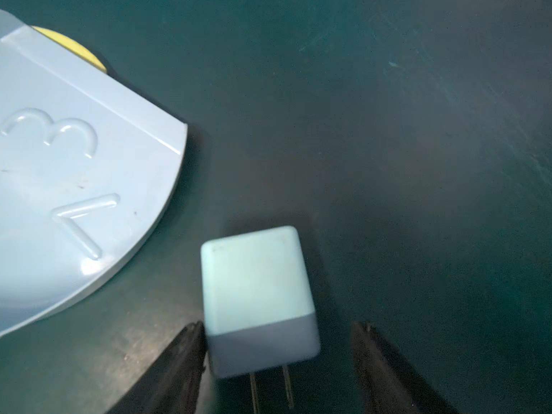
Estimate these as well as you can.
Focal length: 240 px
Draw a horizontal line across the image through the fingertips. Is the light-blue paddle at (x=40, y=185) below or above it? above
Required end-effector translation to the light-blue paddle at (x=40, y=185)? 12.2 cm left / 4.3 cm up / 5.1 cm forward
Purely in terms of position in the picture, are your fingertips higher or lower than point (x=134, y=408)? higher
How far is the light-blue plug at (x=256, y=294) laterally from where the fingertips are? 1.1 cm left
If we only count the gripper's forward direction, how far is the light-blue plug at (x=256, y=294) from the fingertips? 0.8 cm
